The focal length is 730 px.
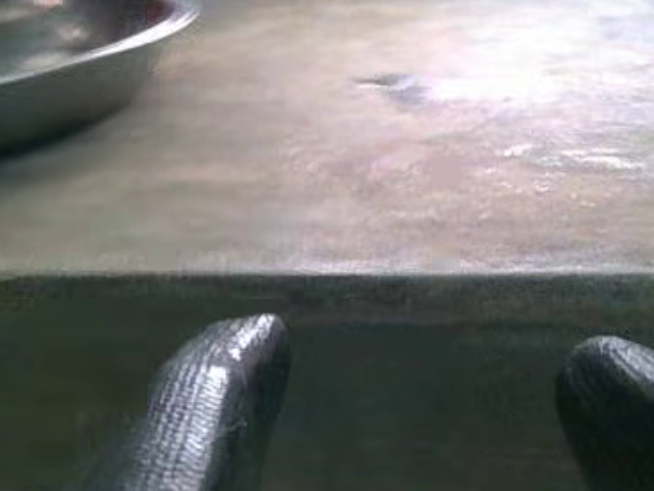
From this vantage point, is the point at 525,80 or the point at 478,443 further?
the point at 525,80

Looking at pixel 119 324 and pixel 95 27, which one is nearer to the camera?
pixel 119 324

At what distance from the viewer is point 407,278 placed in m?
0.147

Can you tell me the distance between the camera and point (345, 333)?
155 mm

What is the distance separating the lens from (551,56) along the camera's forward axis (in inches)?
10.95

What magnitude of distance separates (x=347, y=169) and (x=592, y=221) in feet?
0.225

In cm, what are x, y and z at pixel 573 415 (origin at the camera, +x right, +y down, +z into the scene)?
(3.4, 2.3, 9.7)

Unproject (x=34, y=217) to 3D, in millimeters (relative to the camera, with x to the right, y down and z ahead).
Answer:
(-75, -7, 192)

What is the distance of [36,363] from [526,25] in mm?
256

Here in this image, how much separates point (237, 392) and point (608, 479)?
46 mm

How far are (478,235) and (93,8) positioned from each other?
232 mm

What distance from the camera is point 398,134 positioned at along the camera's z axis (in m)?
0.218

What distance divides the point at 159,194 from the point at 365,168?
5.6 cm

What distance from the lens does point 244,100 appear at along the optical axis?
0.865 ft

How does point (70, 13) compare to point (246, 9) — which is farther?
point (246, 9)

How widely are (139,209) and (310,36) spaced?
18.4 cm

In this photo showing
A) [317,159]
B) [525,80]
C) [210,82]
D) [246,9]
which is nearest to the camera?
[317,159]

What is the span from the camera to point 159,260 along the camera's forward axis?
0.164 m

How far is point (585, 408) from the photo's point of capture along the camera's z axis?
93 mm

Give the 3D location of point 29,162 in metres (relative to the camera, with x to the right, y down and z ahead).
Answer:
(-0.091, -0.025, 0.229)

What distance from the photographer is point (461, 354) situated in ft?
0.499

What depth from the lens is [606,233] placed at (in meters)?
0.151

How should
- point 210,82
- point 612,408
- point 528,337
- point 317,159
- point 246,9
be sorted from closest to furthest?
point 612,408 → point 528,337 → point 317,159 → point 210,82 → point 246,9
